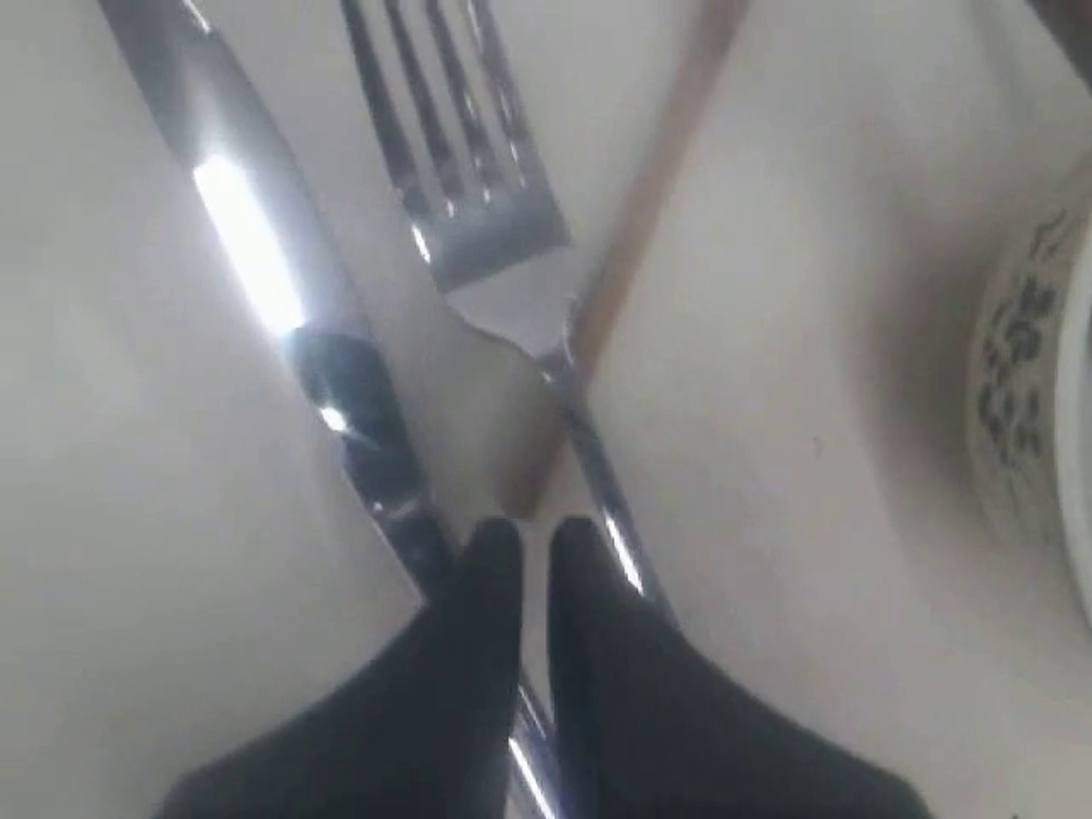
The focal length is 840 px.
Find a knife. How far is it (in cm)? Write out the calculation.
Position in the image: (217, 127)
Edges: (253, 305), (340, 259)
Size in the image = √((340 − 253)² + (305 − 259)²) = 98 px
Actual size ≈ 1.5 cm
Distance = focal length × actual size / size in the image = 840 × 1.5 / 98 = 12.9 cm
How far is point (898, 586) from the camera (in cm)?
15.1
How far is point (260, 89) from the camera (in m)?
0.13
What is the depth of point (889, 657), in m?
0.15
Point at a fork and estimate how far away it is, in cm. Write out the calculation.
Position in the image: (505, 265)
Edges: (471, 326), (589, 277)
Size in the image = √((589 − 471)² + (326 − 277)²) = 128 px
Actual size ≈ 2.1 cm
Distance = focal length × actual size / size in the image = 840 × 2.1 / 128 = 13.8 cm
